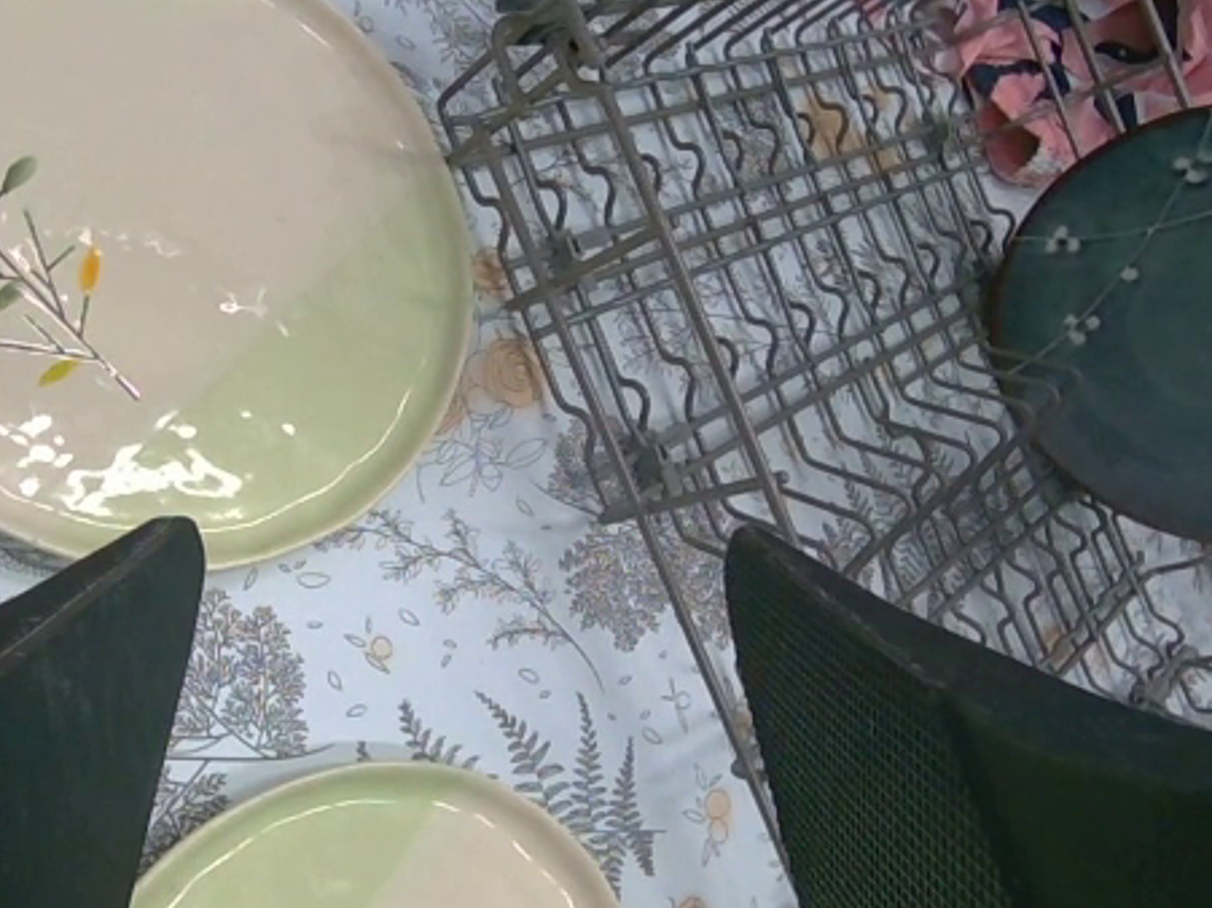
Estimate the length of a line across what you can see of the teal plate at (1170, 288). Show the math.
Real size: about 20.4 cm
Edges: (1167, 119), (1167, 530)
Size in the image = 530 - 119 = 411 px
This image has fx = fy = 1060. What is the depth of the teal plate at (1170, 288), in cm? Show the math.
Distance from the camera = focal length * real size / size in the image = 1060 * 20.4 / 411 = 52.6 cm
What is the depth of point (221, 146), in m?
0.340
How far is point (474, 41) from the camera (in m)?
0.417
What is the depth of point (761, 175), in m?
0.493
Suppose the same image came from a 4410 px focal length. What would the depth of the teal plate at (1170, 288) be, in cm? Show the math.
Distance from the camera = focal length * real size / size in the image = 4410 * 20.4 / 411 = 218.9 cm
